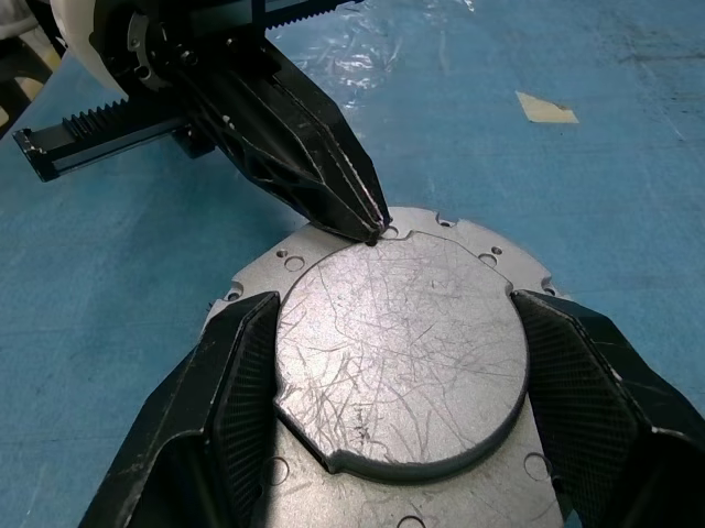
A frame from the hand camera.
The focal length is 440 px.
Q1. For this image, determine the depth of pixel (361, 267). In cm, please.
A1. Approx. 10 centimeters.

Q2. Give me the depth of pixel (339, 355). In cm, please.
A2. Approx. 9 centimeters.

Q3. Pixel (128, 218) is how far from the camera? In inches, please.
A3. Approx. 7 inches.

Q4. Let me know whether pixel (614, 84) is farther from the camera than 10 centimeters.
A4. Yep.

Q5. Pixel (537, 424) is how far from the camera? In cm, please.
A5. Approx. 9 centimeters.

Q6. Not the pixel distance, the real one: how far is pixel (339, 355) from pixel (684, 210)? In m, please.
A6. Approx. 0.17 meters.

